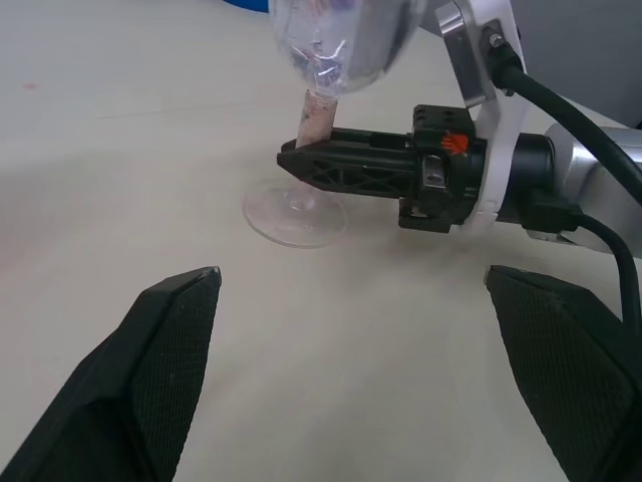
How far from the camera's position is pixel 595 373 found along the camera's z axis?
6.3cm

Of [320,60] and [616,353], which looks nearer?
[616,353]

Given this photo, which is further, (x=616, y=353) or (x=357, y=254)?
(x=357, y=254)

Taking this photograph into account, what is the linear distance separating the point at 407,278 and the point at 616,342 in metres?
0.157

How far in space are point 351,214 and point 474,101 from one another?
0.103 meters

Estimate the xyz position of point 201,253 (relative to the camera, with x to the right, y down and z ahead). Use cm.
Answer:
(-6.2, 0.6, 20.6)

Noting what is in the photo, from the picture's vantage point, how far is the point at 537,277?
0.087m

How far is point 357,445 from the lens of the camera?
14.9 cm

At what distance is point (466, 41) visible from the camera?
0.535 ft

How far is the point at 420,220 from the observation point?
21.2 centimetres

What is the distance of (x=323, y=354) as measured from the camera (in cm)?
17.7

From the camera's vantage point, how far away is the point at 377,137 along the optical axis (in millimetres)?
210

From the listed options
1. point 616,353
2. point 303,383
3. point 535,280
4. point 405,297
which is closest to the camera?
point 616,353

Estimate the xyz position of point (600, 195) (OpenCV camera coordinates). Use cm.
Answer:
(12.8, -2.2, 18.0)

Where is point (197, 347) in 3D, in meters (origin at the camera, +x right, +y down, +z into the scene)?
(-0.026, 0.023, 0.084)

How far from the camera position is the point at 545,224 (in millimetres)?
188

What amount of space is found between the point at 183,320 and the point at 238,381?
0.293 feet

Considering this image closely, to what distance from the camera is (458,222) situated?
8.11 inches

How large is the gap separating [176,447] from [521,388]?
0.072 meters

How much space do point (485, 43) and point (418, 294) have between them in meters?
0.122

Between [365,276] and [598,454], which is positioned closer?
[598,454]

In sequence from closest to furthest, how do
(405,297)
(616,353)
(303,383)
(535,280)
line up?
(616,353)
(535,280)
(303,383)
(405,297)

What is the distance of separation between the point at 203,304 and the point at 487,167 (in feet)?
0.492
